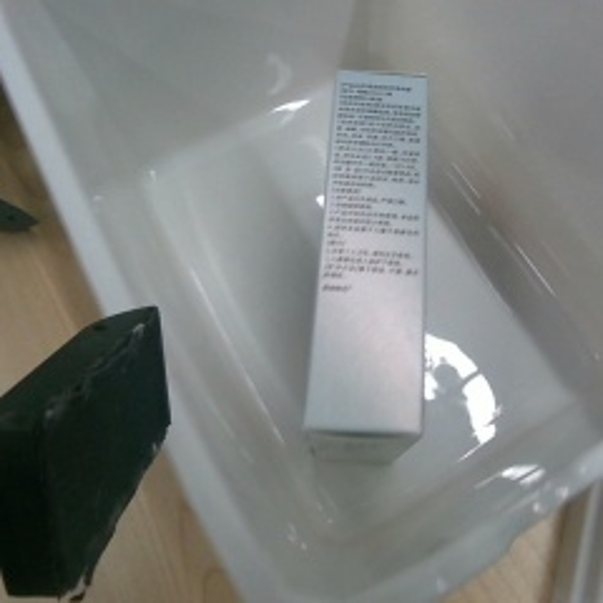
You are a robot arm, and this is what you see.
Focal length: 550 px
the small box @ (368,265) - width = 0.033 m
